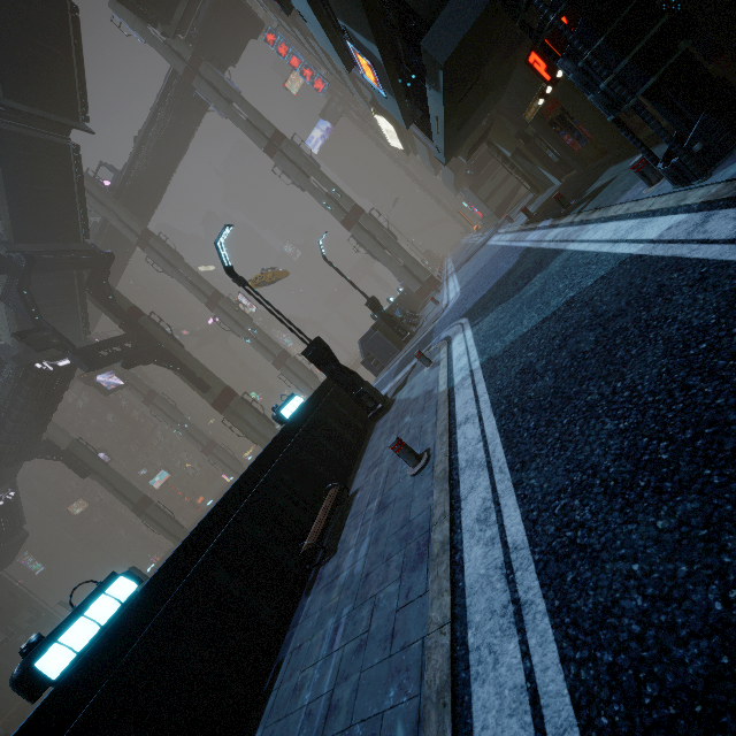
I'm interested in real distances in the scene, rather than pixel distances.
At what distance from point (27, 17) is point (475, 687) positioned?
31383mm

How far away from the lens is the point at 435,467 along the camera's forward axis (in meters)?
5.31

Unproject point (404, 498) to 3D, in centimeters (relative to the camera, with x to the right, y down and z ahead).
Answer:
(54, 193, 545)

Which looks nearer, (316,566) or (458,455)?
(458,455)

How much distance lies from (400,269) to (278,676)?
1229 inches

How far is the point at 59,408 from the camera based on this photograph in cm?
7331

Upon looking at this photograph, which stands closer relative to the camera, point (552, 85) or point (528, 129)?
point (552, 85)

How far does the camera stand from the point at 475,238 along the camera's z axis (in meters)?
38.2

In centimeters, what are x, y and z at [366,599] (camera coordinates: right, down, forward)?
(-2, 268, 426)

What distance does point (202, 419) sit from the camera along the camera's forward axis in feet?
249

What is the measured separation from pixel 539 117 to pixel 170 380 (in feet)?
273

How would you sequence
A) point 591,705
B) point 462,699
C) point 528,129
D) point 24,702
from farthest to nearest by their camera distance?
point 24,702, point 528,129, point 462,699, point 591,705

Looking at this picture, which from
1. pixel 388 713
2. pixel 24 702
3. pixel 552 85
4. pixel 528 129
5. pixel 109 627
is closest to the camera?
pixel 388 713

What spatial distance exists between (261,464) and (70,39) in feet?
93.7

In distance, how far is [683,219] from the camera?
15.8 ft

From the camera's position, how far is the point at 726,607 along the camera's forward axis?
5.57 feet

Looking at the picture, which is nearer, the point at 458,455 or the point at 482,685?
the point at 482,685

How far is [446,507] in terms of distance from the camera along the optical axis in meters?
4.25

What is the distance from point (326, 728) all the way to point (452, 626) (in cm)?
156

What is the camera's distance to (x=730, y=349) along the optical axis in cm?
271

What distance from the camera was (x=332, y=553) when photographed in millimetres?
6148

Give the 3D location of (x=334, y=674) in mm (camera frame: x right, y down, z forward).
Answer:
(-343, 3099, 3721)

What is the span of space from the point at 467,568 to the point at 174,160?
47.9 m
